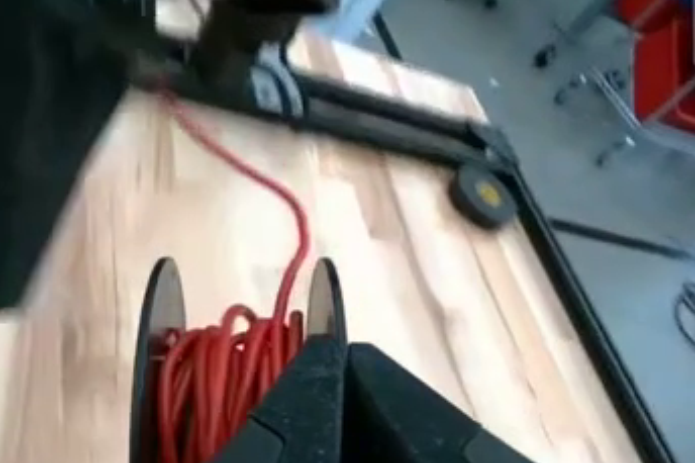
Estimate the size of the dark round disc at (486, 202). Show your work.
Physical size ≈ 7.1 cm
Opposite edges: (457, 173), (506, 222)
Size in pixels = √((506 - 457)² + (222 - 173)²) = 69 px
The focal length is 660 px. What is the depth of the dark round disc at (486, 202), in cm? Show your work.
Depth = focal length × physical size / size in pixels = 660 × 7.1 / 69 = 67.9 cm
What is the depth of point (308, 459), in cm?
6.5
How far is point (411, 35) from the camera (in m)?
2.815
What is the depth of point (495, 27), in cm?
335.6
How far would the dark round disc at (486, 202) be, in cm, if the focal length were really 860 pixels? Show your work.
Depth = focal length × physical size / size in pixels = 860 × 7.1 / 69 = 88.5 cm
